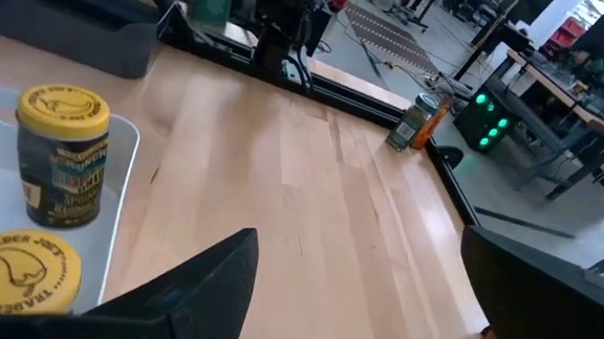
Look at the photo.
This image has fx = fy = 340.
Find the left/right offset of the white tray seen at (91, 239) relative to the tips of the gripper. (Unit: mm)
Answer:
Left: 201 mm
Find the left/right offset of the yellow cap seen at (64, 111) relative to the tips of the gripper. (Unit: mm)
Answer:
Left: 178 mm
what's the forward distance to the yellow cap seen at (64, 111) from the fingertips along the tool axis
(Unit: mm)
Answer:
127 mm
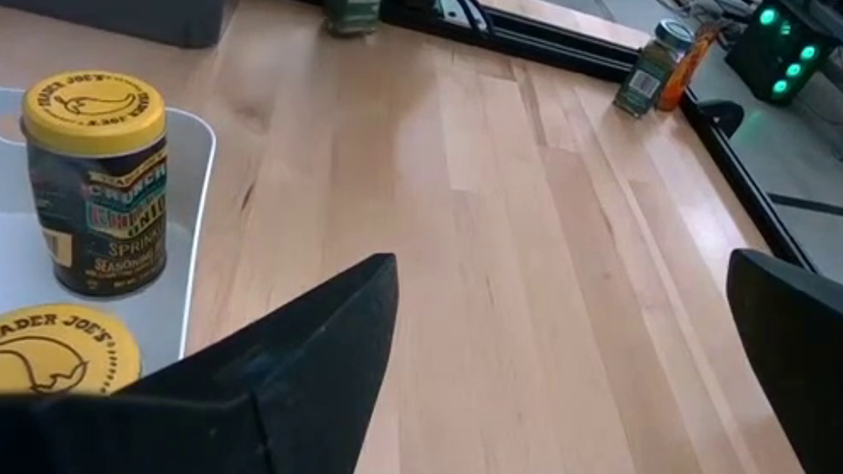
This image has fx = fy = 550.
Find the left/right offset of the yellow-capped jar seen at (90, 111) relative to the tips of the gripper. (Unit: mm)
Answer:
Left: 181 mm
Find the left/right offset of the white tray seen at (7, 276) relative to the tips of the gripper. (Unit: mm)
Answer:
Left: 257 mm
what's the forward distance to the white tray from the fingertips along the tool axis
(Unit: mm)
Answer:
144 mm
